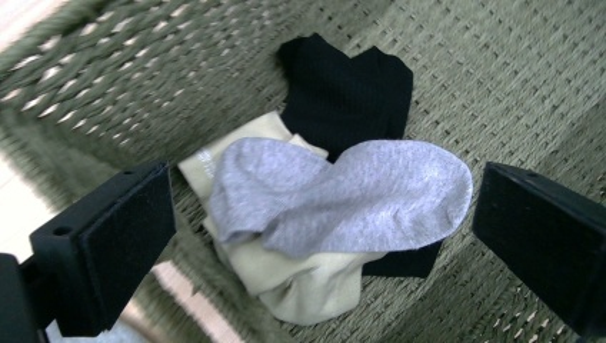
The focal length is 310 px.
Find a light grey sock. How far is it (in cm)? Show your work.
Pixel: (382, 202)
Endpoints: (210, 197), (469, 199)
Span in the image = sqrt((469 - 210)^2 + (199 - 197)^2) = 259 px
Actual span: about 14.5 cm
Depth = focal length * actual span / span in the image = 310 * 14.5 / 259 = 17.4 cm
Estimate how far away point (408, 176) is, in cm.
17.2
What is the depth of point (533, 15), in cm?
24.7
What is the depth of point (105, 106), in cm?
16.6
